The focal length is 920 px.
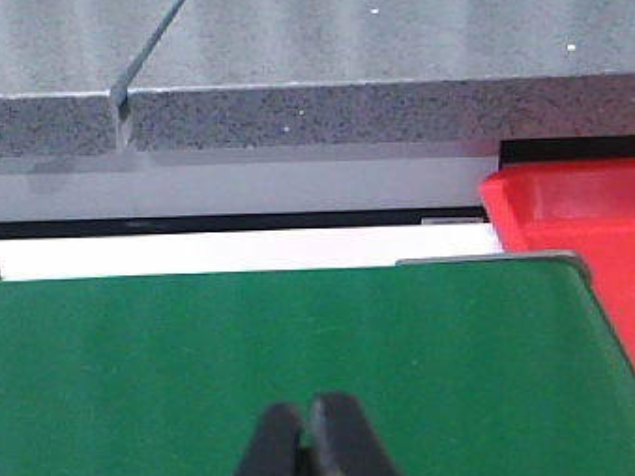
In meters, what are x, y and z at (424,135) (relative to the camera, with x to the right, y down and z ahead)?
(0.062, -0.059, 0.535)

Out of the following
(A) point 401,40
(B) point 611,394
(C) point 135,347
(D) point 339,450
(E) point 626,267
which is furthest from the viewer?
(A) point 401,40

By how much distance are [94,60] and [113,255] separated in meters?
0.13

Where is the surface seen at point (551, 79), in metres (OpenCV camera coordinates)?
(0.130, -0.088, 0.516)

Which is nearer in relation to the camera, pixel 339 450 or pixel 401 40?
pixel 339 450

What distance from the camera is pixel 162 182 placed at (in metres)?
0.56

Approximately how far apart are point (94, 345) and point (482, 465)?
149mm

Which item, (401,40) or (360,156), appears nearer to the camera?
(360,156)

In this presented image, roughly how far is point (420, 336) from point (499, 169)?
0.24 metres

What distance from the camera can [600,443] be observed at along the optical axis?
28.5 cm

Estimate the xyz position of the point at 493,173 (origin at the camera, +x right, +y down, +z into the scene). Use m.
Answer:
(0.106, -0.039, 0.556)

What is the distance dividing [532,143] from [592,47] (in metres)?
0.07

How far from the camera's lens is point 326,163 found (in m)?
0.56

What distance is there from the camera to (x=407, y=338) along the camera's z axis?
0.34 metres

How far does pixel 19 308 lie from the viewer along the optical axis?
0.36 meters

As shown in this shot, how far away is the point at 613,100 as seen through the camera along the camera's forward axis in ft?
1.71

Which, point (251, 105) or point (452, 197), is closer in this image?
point (251, 105)

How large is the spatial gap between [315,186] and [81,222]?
15.0cm

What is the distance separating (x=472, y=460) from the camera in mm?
281

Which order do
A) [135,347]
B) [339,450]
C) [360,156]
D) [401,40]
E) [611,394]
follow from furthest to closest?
[401,40] → [360,156] → [135,347] → [611,394] → [339,450]

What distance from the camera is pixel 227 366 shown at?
0.33 m

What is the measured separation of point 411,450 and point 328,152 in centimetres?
29.2

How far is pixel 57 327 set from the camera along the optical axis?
0.35 m
